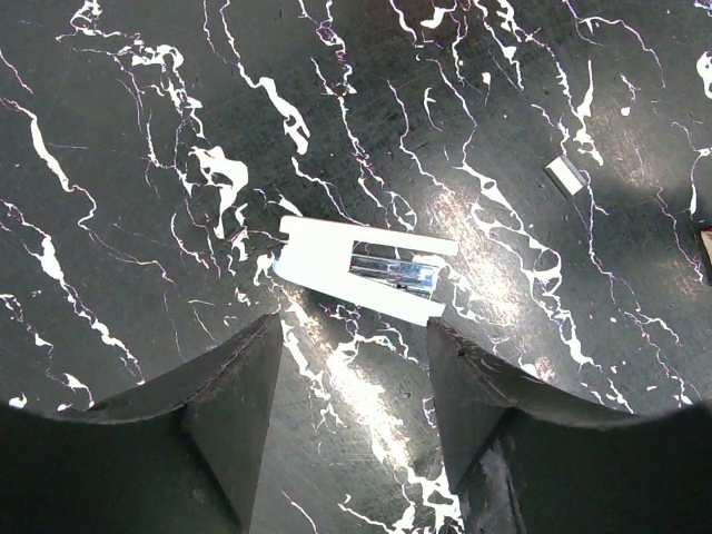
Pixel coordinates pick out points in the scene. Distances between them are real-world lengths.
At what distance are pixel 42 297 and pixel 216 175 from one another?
139mm

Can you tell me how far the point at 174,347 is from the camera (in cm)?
28.2

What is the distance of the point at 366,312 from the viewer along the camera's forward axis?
0.921 ft

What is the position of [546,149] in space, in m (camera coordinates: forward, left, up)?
(0.273, -0.120, 0.077)

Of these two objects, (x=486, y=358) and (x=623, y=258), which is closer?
(x=486, y=358)

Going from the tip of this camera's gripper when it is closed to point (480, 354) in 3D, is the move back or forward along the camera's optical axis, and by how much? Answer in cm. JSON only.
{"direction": "back", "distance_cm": 4.2}

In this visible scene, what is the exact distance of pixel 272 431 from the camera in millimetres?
288

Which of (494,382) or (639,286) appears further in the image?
(639,286)

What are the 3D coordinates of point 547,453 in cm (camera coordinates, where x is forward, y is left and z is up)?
(5.6, -2.5, -2.4)

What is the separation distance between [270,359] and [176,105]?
204 millimetres

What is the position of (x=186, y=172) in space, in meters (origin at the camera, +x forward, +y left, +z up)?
(0.271, 0.108, 0.062)

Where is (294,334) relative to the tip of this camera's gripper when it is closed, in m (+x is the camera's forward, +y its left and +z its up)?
(0.132, 0.039, -0.022)

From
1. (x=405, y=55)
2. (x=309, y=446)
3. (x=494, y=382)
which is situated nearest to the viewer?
(x=494, y=382)

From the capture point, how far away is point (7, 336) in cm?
28.0

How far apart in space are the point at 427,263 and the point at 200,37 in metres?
0.199

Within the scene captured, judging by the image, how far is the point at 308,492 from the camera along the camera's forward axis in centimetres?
29.2

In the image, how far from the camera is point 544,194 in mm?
275

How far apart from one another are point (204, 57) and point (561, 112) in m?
0.225

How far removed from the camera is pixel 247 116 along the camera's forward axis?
269mm

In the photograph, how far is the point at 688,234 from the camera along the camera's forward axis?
0.278 m

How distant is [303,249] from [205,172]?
0.084m

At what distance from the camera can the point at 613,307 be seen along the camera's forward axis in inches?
11.12

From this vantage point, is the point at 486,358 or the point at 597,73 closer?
the point at 486,358

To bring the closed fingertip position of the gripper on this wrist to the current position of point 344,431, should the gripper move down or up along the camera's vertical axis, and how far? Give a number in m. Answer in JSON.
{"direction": "down", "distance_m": 0.087}

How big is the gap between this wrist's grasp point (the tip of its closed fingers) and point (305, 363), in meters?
0.144

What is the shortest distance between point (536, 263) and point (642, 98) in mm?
122

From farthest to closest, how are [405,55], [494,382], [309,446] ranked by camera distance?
1. [309,446]
2. [405,55]
3. [494,382]
